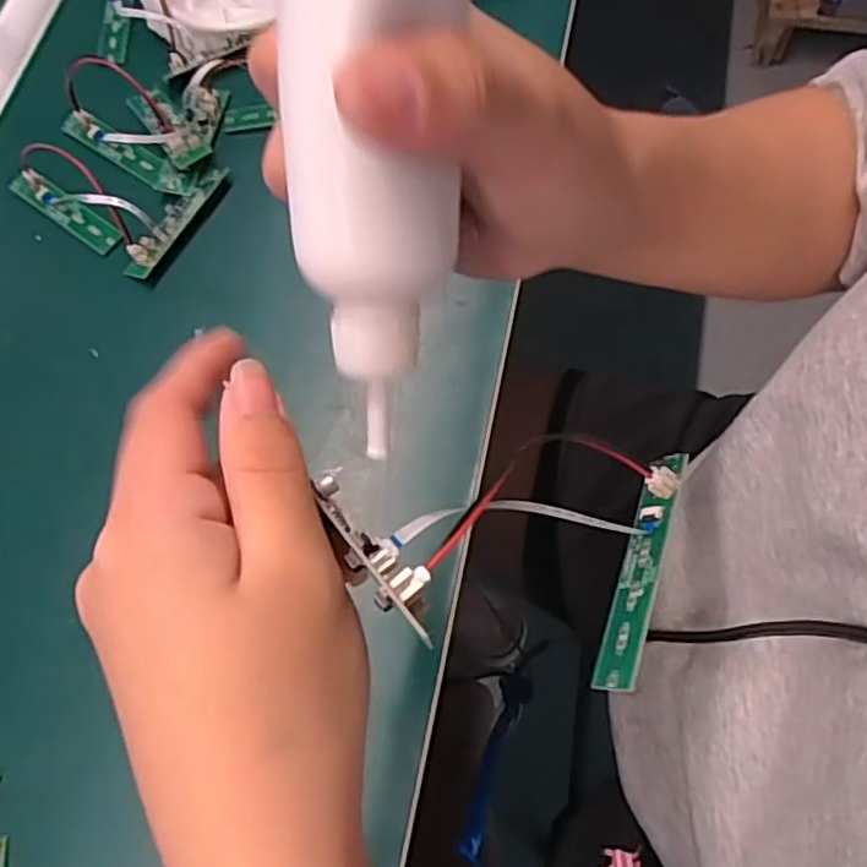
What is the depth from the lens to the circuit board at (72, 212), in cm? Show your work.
Opposite edges: (17, 175), (116, 247)
Actual span parallel to the image plane ≈ 7.2 cm
Apparent span = √((116 - 17)² + (247 - 175)²) = 122 px
Focal length ≈ 740 px
Distance = focal length · actual span / apparent span = 740 · 7.2 / 122 = 43.7 cm
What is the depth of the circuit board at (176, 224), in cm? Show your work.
Opposite edges: (219, 168), (128, 277)
Actual span parallel to the image plane ≈ 8.2 cm
Apparent span = √((219 - 128)² + (277 - 168)²) = 142 px
Distance = focal length · actual span / apparent span = 740 · 8.2 / 142 = 42.7 cm
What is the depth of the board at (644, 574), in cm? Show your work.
Opposite edges: (666, 458), (612, 691)
Actual span parallel to the image plane ≈ 7.9 cm
Apparent span = √((666 - 612)² + (691 - 458)²) = 239 px
Distance = focal length · actual span / apparent span = 740 · 7.9 / 239 = 24.5 cm
